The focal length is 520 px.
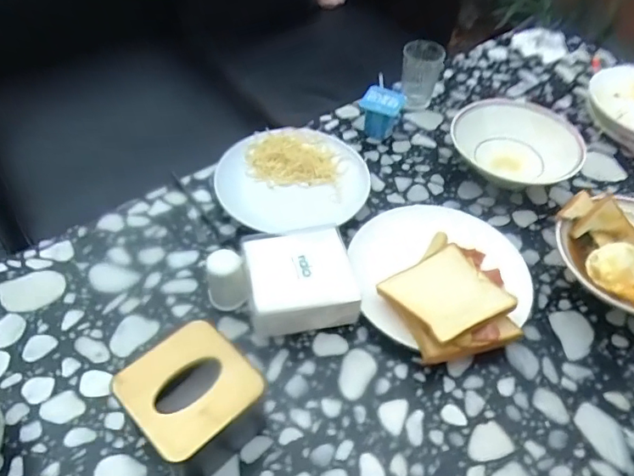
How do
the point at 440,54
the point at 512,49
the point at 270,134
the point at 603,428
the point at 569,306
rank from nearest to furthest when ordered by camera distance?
the point at 603,428 < the point at 569,306 < the point at 270,134 < the point at 440,54 < the point at 512,49

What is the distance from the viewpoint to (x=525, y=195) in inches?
30.82

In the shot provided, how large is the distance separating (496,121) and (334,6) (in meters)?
1.117

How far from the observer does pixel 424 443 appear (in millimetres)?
533

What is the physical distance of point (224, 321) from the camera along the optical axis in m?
0.613

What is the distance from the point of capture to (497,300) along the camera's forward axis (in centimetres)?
58.6

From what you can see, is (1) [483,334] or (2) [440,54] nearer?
(1) [483,334]

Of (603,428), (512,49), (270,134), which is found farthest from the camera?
(512,49)

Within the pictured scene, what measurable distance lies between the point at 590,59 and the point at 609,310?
2.090 feet

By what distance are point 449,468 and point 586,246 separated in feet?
1.089

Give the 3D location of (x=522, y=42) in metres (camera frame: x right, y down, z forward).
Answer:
(0.429, -0.406, 1.078)

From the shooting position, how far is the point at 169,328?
60.6 cm

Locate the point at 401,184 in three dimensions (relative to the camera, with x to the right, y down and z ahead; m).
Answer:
(0.130, -0.082, 0.796)

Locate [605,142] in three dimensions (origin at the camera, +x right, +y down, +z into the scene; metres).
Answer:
(0.486, -0.161, 0.870)

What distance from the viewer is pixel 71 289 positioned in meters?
0.634

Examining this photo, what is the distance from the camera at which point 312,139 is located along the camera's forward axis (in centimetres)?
81.7

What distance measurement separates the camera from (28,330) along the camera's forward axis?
0.600m

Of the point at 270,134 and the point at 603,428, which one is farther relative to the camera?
the point at 270,134

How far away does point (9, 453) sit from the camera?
1.665ft

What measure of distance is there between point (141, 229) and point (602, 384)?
0.598 m

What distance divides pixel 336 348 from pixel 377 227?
186mm

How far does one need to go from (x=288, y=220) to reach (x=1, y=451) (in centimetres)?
40.9
